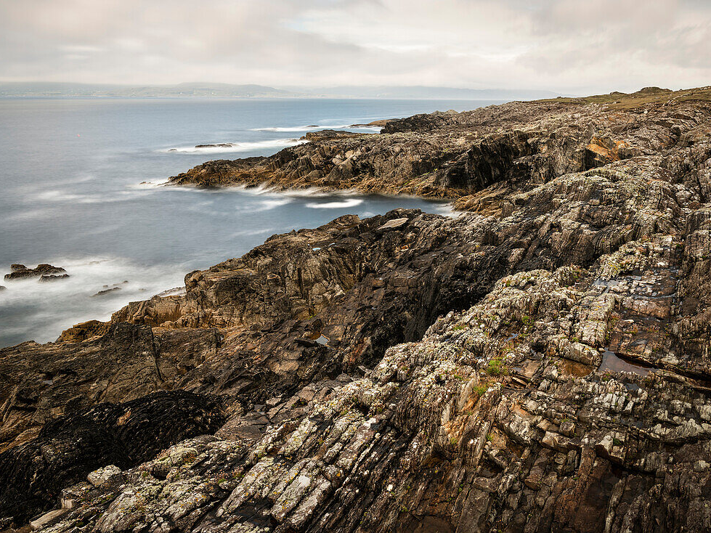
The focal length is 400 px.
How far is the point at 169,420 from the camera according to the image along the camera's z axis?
19347mm

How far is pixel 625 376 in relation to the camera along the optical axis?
1264 centimetres

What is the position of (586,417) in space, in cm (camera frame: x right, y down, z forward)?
(659, 432, 1160)

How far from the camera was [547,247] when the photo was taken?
24206mm

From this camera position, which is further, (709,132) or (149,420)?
(709,132)

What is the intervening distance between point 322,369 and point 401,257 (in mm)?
13199

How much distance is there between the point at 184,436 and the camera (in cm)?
1916

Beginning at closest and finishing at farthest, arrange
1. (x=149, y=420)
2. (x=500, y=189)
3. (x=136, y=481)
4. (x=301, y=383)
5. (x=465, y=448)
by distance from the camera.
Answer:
1. (x=465, y=448)
2. (x=136, y=481)
3. (x=149, y=420)
4. (x=301, y=383)
5. (x=500, y=189)

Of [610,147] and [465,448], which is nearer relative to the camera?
[465,448]

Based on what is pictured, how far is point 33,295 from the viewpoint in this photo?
44.9m

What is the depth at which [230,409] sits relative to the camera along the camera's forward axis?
21.8 m

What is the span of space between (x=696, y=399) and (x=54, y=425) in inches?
1050

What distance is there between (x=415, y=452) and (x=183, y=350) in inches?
854

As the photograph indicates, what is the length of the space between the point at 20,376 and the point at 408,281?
2632cm

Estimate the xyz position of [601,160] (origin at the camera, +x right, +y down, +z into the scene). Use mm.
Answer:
(27604, -11933, 45601)

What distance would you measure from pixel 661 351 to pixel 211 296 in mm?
31282

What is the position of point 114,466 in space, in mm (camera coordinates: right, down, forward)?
(-9665, 8019, 16025)

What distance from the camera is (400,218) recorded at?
41567mm

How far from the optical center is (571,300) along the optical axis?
55.5 ft

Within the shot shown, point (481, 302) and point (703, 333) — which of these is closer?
point (703, 333)

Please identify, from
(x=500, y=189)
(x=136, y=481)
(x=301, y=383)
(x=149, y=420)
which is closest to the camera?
(x=136, y=481)

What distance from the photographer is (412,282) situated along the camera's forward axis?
100ft

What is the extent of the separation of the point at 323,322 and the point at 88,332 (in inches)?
768
